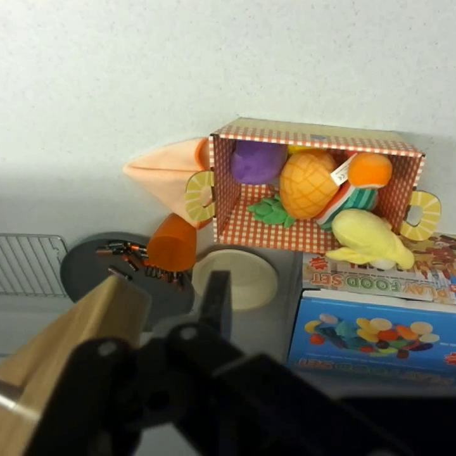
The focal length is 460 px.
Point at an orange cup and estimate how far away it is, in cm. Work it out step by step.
Location: (171, 244)
Edge pixels: (154, 233), (195, 260)
Apparent size = √((195 - 154)² + (260 - 233)²) = 49 px
True size ≈ 8.0 cm
Depth = focal length × true size / apparent size = 460 × 8.0 / 49 = 75.1 cm
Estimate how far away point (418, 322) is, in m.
0.66
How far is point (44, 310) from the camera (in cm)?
101.7
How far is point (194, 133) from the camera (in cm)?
69.8
